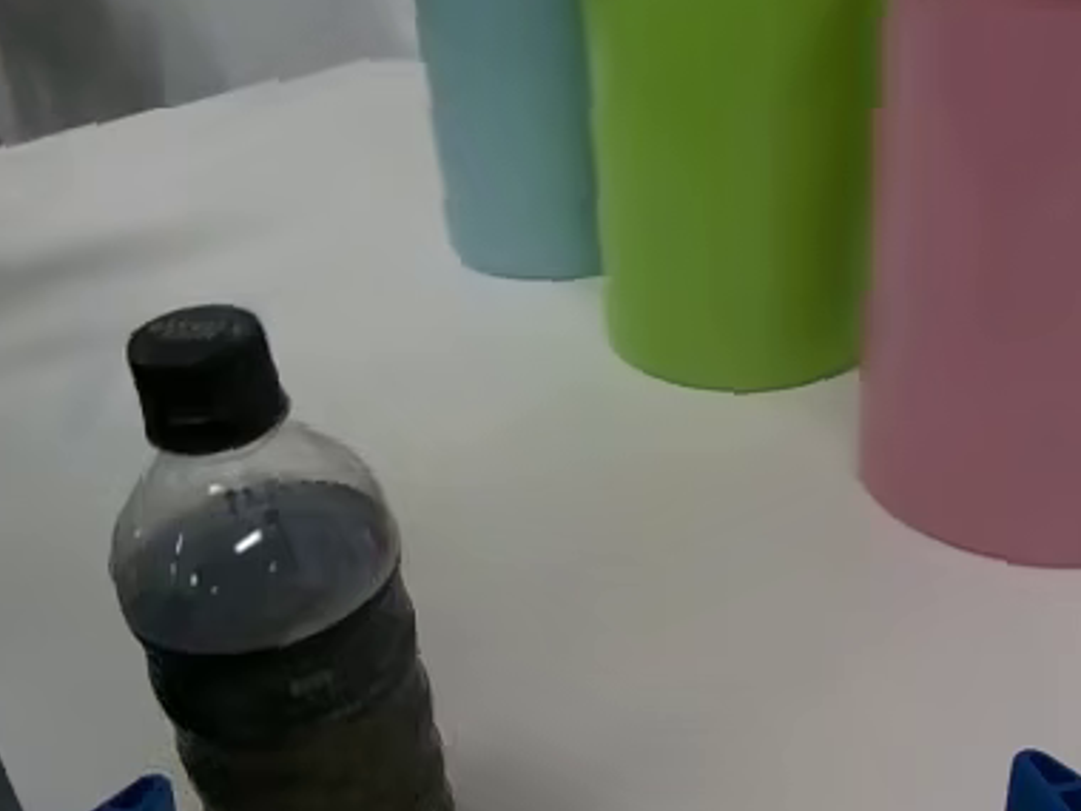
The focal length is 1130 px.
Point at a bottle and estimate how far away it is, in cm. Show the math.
Location: (277, 621)
Edges: (150, 665), (403, 581)
Size in pixels = sqrt((403 - 150)^2 + (665 - 581)^2) = 267 px
True size ≈ 6.3 cm
Distance = focal length * true size / size in pixels = 1130 * 6.3 / 267 = 26.7 cm
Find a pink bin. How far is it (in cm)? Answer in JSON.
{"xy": [1079, 197], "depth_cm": 35.9}
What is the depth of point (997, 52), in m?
0.351
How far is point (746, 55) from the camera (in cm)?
47.4
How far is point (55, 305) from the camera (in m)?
0.701
